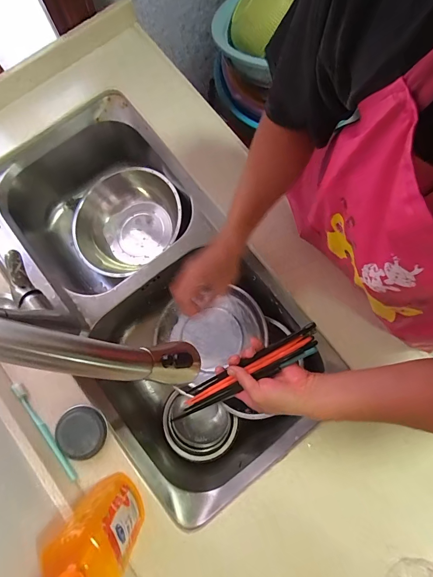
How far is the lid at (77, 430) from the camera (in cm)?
53.9
